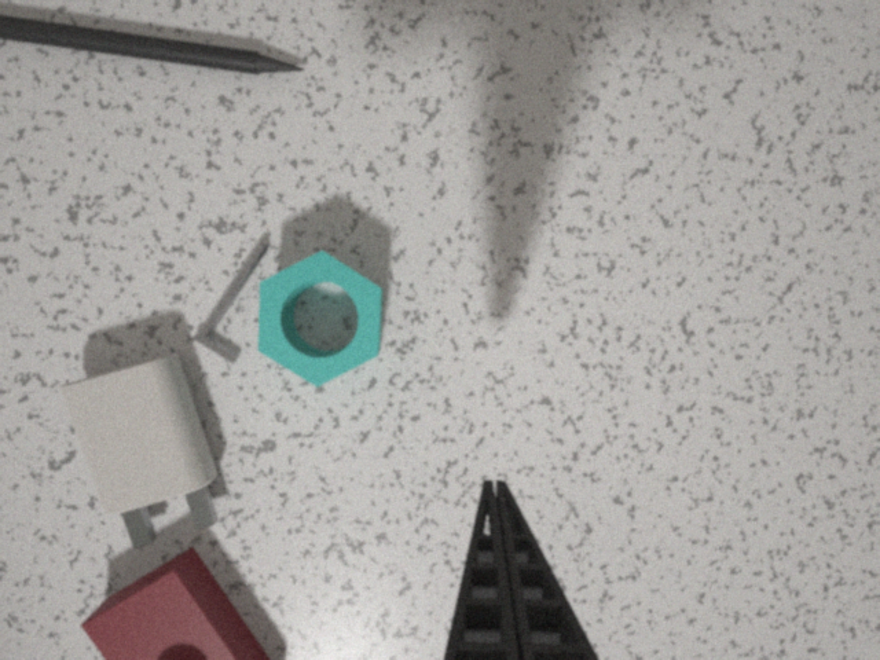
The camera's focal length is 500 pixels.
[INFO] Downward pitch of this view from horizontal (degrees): 84
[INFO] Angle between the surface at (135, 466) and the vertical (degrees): 90
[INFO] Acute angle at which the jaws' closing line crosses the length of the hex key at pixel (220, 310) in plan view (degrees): 56
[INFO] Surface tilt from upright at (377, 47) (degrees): 90
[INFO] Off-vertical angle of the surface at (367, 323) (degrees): 90
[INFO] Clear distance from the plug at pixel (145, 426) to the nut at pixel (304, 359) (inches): 1.2
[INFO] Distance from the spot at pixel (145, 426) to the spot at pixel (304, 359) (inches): 2.3
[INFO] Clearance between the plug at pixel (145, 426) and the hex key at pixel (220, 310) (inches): 0.3
